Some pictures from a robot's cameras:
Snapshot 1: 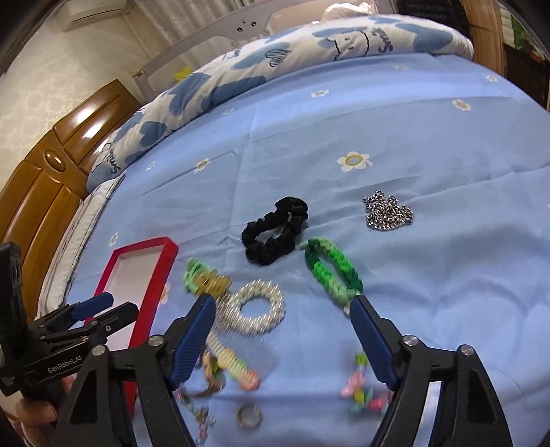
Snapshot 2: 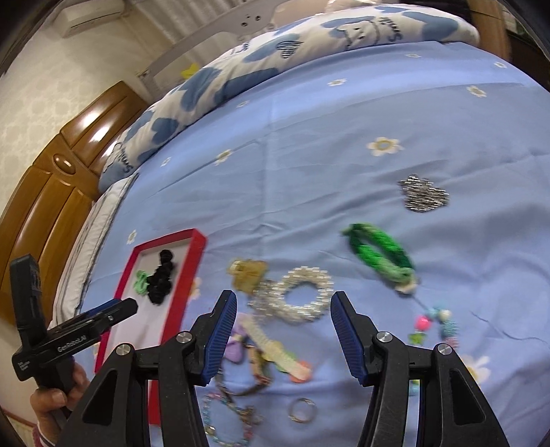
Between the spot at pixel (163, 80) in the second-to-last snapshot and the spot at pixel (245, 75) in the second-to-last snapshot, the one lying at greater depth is the spot at pixel (163, 80) in the second-to-last snapshot.
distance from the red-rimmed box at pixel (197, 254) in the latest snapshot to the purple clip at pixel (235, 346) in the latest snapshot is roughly 158 millimetres
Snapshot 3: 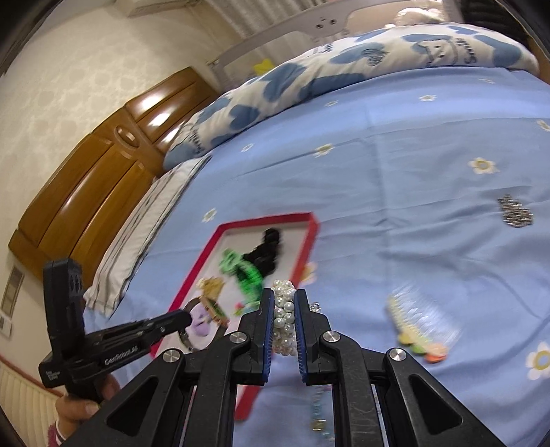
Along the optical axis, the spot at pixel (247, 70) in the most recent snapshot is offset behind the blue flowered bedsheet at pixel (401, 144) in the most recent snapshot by 1068 millimetres.
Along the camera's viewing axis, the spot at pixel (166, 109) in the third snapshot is 1193 millimetres out.
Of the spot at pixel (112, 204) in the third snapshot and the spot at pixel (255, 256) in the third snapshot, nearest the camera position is the spot at pixel (255, 256) in the third snapshot.
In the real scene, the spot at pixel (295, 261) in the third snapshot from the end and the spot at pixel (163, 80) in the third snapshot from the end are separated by 1820 millimetres, point to point.
